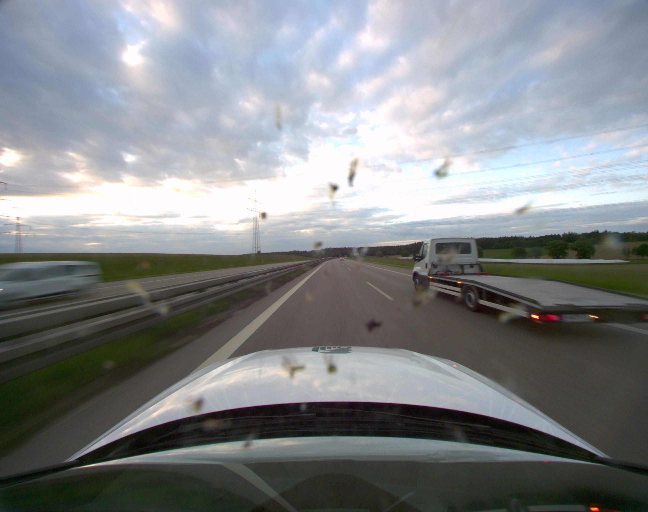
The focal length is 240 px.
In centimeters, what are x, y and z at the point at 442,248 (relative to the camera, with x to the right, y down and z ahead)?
(373, -21, 791)

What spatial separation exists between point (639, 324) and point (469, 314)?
9.74 feet

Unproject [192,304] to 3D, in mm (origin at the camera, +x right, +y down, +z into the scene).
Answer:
(-3025, 1094, 5382)

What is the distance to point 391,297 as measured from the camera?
876cm

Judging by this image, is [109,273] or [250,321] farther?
[109,273]

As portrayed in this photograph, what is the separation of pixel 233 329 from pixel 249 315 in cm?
121

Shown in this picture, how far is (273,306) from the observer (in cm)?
750

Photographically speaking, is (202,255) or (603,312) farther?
(202,255)

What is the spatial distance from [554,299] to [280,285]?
1095 cm

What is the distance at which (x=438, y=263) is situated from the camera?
8456mm

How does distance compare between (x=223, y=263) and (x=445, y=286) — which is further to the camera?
(x=223, y=263)

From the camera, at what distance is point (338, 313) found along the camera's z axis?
20.9 feet

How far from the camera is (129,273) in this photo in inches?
571

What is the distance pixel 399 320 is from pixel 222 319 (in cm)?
422

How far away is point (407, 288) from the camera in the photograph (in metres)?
11.2

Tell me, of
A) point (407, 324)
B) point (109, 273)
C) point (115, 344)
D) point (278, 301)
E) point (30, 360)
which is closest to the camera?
point (30, 360)

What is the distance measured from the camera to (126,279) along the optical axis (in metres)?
14.2

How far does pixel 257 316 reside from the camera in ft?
20.3

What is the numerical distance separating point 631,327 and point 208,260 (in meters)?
52.7

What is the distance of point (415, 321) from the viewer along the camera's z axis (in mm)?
5556

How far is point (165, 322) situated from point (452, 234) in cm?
847

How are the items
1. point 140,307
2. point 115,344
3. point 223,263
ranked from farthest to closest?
point 223,263 → point 140,307 → point 115,344

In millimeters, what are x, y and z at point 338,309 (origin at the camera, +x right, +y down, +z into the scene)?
(287, 1548, 6952)
